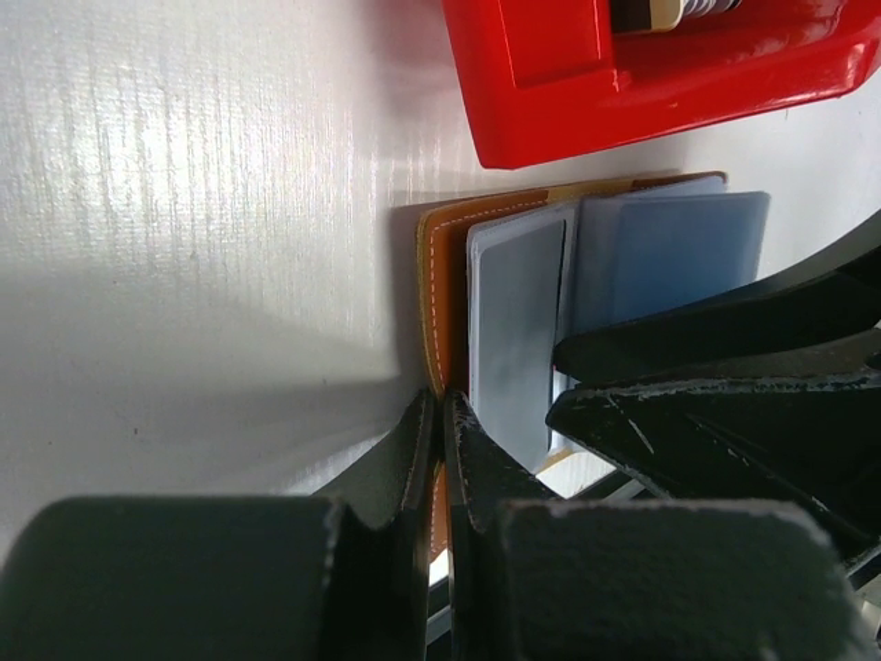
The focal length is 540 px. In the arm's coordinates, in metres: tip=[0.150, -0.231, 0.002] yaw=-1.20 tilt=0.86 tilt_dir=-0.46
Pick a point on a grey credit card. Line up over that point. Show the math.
Grey credit card: at (516, 331)
Spot straight below the gripper: (438, 401)
Error right in the picture ≈ 0.025 m
Error up in the picture ≈ 0.016 m
Picture right, in the arm's axes = (cos(yaw), sin(yaw)) = (cos(-1.20), sin(-1.20)) = (0.362, -0.932)
Picture up, in the arm's axes = (-sin(yaw), cos(yaw)) = (0.932, 0.362)
Move = error right * picture right + error up * picture up = 0.025 * (0.362, -0.932) + 0.016 * (0.932, 0.362) = (0.024, -0.018) m
Target = tip + move = (0.150, -0.231) + (0.024, -0.018) = (0.174, -0.249) m
Length of the move = sqrt(0.024^2 + (-0.018)^2) = 0.030 m
Lined up already (within 0.02 m)? 0.030 >= 0.02, so no
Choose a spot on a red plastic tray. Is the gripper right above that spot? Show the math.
Red plastic tray: at (578, 84)
Spot straight below the gripper: (438, 401)
Error right in the picture ≈ -0.003 m
Error up in the picture ≈ 0.077 m
Picture right, in the arm's axes = (cos(yaw), sin(yaw)) = (cos(-1.20), sin(-1.20)) = (0.362, -0.932)
Picture up, in the arm's axes = (-sin(yaw), cos(yaw)) = (0.932, 0.362)
Move = error right * picture right + error up * picture up = -0.003 * (0.362, -0.932) + 0.077 * (0.932, 0.362) = (0.071, 0.031) m
Target = tip + move = (0.150, -0.231) + (0.071, 0.031) = (0.221, -0.200) m
Length of the move = sqrt(0.071^2 + 0.031^2) = 0.077 m
Lined up (within 0.02 m)? 0.077 >= 0.02, so no
